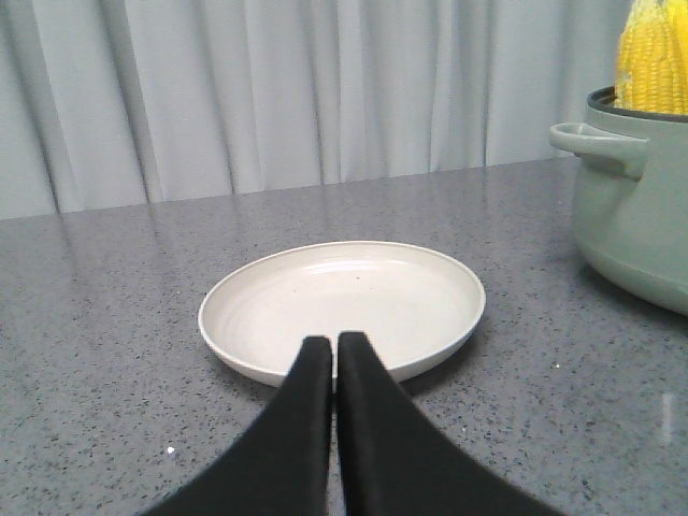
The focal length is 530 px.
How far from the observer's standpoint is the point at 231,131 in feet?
2.470

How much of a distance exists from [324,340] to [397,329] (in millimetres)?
263

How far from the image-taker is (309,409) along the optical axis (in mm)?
84

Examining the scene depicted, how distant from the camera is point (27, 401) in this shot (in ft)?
1.121

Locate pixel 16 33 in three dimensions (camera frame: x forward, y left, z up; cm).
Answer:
(68.9, 40.6, 26.3)

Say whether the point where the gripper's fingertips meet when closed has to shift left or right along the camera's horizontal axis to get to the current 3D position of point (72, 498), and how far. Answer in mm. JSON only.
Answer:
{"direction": "left", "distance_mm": 127}

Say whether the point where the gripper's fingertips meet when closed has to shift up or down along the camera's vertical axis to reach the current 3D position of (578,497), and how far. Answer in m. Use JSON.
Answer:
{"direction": "down", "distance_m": 0.084}

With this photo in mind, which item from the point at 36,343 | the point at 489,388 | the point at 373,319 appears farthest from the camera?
the point at 36,343

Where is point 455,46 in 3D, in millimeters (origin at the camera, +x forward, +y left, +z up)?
(716, -165, 256)

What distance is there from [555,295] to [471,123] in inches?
16.63

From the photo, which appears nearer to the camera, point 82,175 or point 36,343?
point 36,343

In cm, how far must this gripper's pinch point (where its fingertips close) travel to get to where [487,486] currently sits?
6.0

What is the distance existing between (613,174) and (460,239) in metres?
0.189

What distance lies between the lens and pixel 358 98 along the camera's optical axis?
72.7 centimetres

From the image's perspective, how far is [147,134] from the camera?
73.9 centimetres

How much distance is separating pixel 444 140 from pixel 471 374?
0.506 metres

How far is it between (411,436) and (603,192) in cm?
34.5

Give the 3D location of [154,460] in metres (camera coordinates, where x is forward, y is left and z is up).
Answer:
(0.282, 0.093, -0.117)

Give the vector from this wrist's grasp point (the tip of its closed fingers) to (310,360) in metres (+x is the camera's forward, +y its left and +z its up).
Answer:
(-0.020, 0.004, 0.007)

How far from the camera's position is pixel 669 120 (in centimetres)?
31.3

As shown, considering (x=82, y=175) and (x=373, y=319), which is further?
(x=82, y=175)

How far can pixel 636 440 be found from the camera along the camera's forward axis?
0.871 ft

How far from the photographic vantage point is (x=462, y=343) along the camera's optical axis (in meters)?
0.322

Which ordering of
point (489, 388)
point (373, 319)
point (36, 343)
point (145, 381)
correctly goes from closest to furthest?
1. point (489, 388)
2. point (145, 381)
3. point (373, 319)
4. point (36, 343)

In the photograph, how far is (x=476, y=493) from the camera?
0.062m

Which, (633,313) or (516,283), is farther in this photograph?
(516,283)

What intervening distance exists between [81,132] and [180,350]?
460mm
